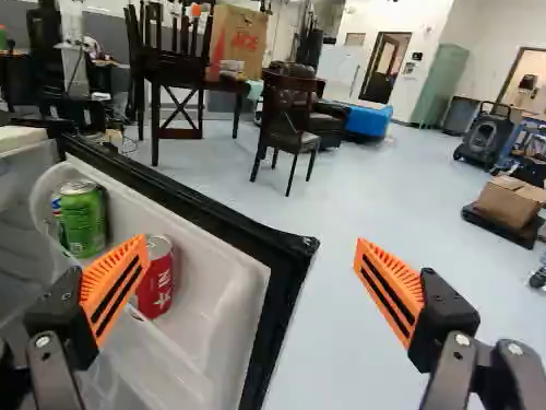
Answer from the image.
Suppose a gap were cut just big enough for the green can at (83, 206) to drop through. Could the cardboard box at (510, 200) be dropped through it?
No
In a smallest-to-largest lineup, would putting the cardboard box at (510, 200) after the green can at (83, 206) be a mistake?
No
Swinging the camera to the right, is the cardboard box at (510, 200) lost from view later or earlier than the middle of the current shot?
Later
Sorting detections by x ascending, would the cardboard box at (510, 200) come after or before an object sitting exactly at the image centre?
After
